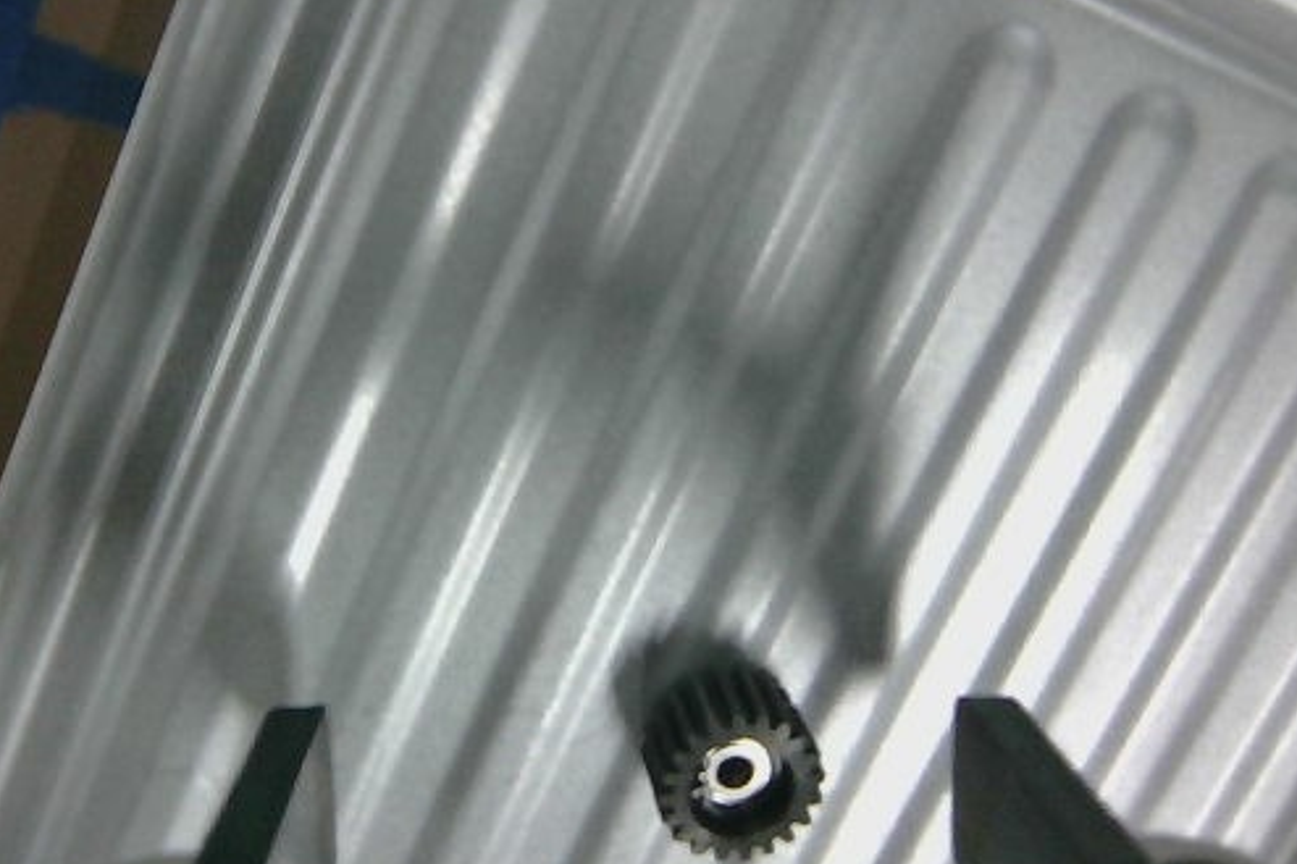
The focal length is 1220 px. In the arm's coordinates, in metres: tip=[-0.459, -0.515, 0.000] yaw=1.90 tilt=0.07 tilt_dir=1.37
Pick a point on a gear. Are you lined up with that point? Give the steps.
Gear: pixel (731, 752)
Going straight down, the gripper lands at: (636, 746)
Offset right in the picture ~ 0.010 m
Offset up in the picture ~ 0.003 m
Picture right, in the arm's axes = (cos(yaw), sin(yaw)) = (cos(1.90), sin(1.90)) = (-0.323, 0.946)
Picture up, in the arm's axes = (-sin(yaw), cos(yaw)) = (-0.946, -0.323)
Move = offset right * picture right + offset up * picture up = 0.010 * (-0.323, 0.946) + 0.003 * (-0.946, -0.323) = (-0.006, 0.008) m
Goal = tip + move = (-0.459, -0.515) + (-0.006, 0.008) = (-0.465, -0.507) m
Distance to move = sqrt((-0.006)**2 + 0.008**2) = 0.010 m
Lined up (within 0.02 m)? 0.010 < 0.02, so yes
